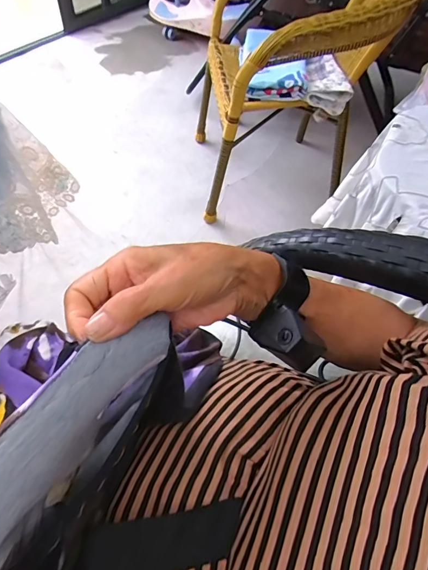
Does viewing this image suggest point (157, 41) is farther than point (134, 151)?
Yes

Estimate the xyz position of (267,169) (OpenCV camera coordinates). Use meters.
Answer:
(0.218, -0.476, 1.509)

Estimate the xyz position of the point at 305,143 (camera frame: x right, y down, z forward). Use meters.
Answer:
(0.385, -0.600, 1.555)

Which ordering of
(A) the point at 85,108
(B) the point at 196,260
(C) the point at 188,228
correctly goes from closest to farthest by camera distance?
(B) the point at 196,260, (C) the point at 188,228, (A) the point at 85,108

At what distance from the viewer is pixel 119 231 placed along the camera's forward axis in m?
1.292

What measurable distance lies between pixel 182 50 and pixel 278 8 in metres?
0.878

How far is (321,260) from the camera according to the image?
0.393 m

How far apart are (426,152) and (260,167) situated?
0.952 meters

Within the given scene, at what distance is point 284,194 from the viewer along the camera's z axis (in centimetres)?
140.6

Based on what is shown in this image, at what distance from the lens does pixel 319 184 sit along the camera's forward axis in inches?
59.09

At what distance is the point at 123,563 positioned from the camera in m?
0.239

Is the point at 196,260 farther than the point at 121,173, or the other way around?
the point at 121,173

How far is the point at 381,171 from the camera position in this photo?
0.566 metres

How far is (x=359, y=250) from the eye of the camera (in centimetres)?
37.1

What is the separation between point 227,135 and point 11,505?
3.268 feet

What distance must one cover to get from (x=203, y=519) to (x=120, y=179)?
1.274 m

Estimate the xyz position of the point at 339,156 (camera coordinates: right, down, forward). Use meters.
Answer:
(0.415, -0.430, 1.230)

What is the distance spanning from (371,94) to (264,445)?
1.375m

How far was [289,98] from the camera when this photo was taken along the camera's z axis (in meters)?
1.013

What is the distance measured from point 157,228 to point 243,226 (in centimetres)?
30.6

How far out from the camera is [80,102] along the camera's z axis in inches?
70.26

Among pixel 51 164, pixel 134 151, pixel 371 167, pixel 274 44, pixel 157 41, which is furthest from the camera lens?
pixel 157 41
